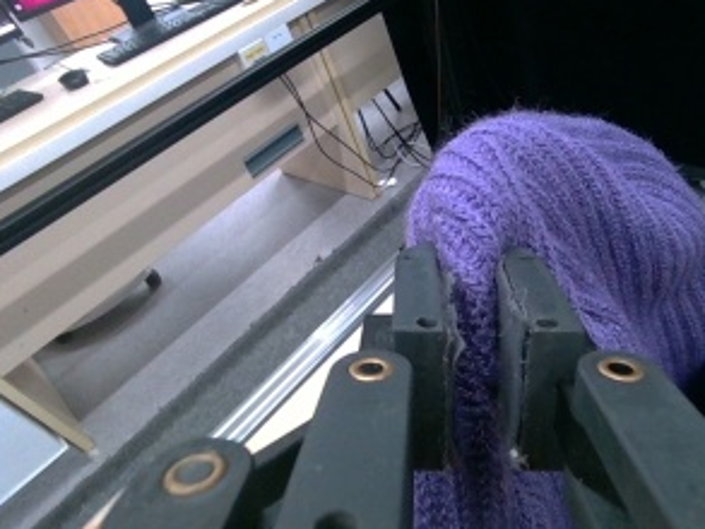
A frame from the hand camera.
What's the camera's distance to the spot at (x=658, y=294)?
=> Depth: 15.0 cm.
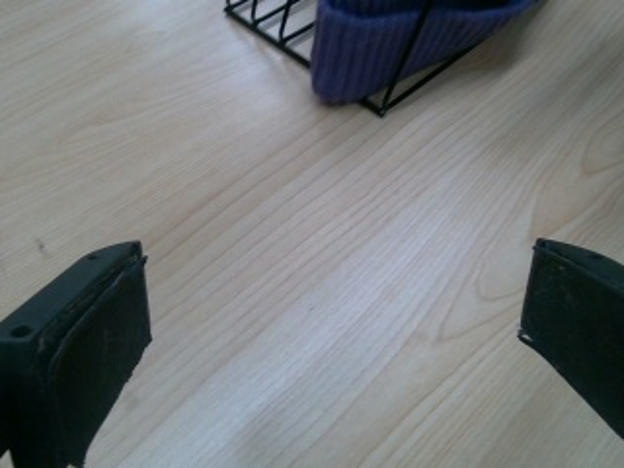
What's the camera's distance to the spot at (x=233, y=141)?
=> Depth: 24.9 cm.
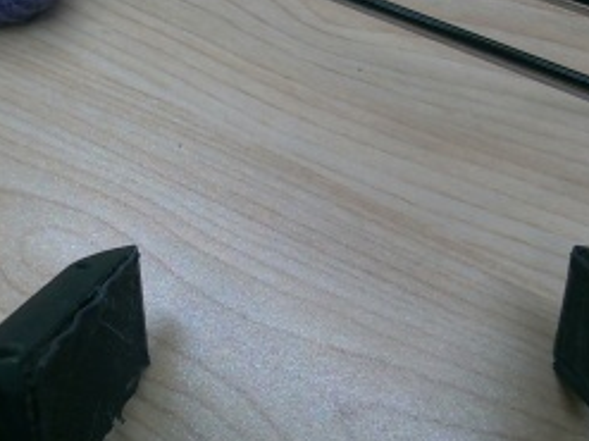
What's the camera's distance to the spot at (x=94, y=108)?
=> Depth: 13.4 cm.
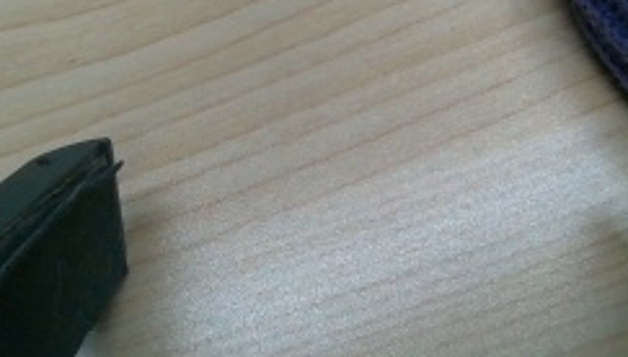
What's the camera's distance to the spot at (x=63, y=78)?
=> Depth: 11.6 cm.
